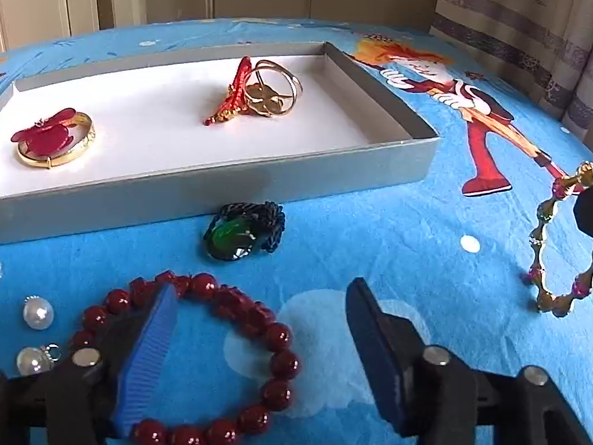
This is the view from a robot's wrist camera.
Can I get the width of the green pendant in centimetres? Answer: To fit around the green pendant, the fingers should spread 2.3 cm.
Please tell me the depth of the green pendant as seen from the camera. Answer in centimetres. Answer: The estimated depth of the green pendant from the camera is 16.0 cm.
